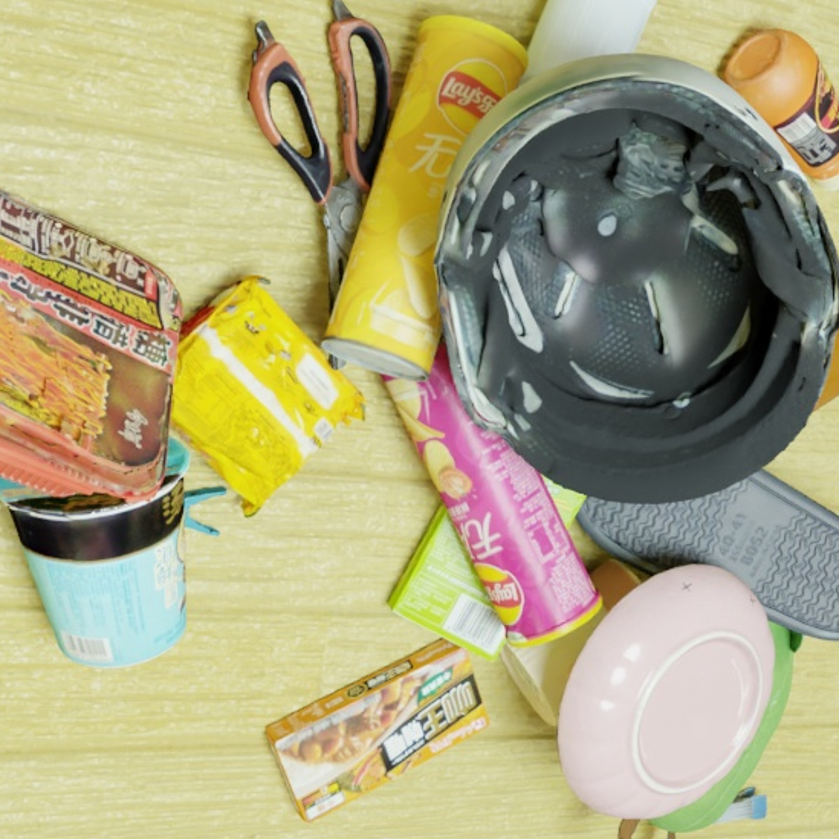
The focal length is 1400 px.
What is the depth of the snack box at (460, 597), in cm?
99.1
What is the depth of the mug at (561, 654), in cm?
101.9
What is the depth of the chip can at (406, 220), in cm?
85.9
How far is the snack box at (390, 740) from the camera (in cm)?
100.9
